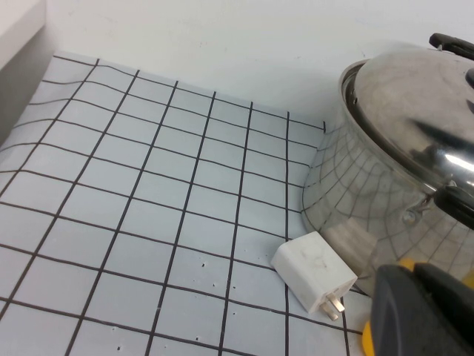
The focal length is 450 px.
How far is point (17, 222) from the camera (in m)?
0.361
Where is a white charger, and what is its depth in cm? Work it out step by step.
Pixel: (315, 271)
Opposite edges: (295, 294), (337, 256)
Apparent size = √((337 - 295)² + (294 - 256)²) = 57 px
Real size ≈ 5.0 cm
Distance from the camera = focal length · real size / apparent size = 450 · 5.0 / 57 = 39.5 cm
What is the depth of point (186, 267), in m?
0.368
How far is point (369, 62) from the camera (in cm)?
39.3
